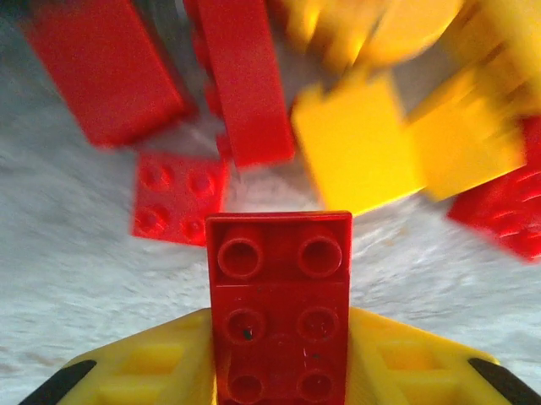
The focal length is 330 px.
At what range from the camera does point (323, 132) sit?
0.340ft

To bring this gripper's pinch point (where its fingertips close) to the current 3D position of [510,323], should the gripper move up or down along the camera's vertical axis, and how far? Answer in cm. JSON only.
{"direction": "down", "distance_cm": 2.0}

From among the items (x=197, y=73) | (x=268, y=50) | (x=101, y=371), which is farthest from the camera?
(x=197, y=73)

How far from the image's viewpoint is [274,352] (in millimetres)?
77

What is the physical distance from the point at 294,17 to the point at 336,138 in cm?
4.0

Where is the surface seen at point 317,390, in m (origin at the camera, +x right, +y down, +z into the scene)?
(0.010, 0.045, 0.078)

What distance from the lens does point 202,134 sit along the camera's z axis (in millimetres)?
133

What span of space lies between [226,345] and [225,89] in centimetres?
7.2

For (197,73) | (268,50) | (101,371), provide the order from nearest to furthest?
(101,371) < (268,50) < (197,73)

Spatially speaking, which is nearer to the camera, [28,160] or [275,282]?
[275,282]

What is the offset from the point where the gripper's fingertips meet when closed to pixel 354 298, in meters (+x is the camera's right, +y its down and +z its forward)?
(0.034, 0.007, 0.053)

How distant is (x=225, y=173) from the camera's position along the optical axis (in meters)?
0.118

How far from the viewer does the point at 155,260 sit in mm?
141

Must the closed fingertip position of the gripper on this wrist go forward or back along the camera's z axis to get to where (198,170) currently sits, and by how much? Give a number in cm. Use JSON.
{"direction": "forward", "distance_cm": 2.0}

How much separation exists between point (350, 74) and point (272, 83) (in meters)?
0.027

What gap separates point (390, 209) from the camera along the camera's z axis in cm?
14.0

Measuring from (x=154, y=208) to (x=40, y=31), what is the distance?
0.203 feet

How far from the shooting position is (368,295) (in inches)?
5.76

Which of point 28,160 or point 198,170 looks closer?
point 198,170

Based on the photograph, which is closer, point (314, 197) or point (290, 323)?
point (290, 323)

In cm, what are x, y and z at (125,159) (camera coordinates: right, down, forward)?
(-6.1, -1.8, 13.4)

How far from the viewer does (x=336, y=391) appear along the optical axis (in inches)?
3.04

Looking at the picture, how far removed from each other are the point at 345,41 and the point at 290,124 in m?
0.030

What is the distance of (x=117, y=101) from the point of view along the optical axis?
10.0 cm

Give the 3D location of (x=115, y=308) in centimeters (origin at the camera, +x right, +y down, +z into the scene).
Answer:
(-7.0, 4.6, 14.4)

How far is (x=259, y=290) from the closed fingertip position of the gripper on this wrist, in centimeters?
2.4
